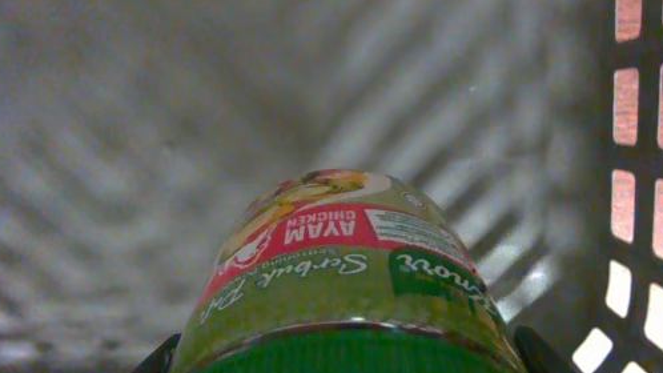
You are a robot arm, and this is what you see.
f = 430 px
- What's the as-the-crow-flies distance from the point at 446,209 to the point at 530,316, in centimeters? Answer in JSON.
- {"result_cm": 6.1}
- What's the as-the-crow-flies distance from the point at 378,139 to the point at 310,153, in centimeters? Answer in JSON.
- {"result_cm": 3.0}
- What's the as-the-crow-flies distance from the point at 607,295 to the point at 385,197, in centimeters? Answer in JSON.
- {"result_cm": 12.2}
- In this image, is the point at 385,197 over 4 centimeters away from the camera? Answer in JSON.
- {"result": true}
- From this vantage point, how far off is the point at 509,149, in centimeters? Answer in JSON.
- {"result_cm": 17.6}
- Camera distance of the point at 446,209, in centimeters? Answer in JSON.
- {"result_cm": 18.4}
